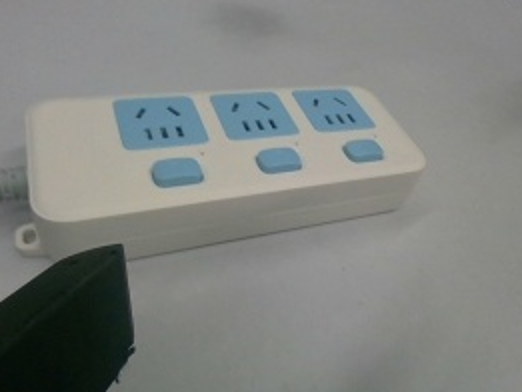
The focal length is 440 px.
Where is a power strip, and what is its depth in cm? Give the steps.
Location: (185, 171)
Edge pixels: (29, 182), (423, 160)
Apparent size = √((423 - 29)² + (182 - 160)²) = 395 px
True size ≈ 16.2 cm
Distance = focal length · true size / apparent size = 440 · 16.2 / 395 = 18.0 cm
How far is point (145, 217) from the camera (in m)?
0.155
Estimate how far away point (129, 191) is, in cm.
15.6
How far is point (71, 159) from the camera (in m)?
0.161
